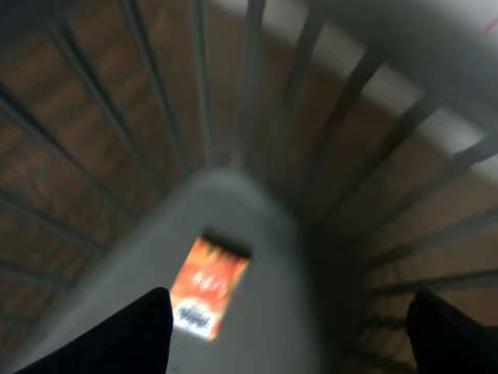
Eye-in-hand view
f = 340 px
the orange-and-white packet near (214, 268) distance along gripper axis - 0.199 meters
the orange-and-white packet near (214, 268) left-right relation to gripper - left
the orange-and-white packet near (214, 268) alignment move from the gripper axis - left 0.075 meters / down 0.151 meters
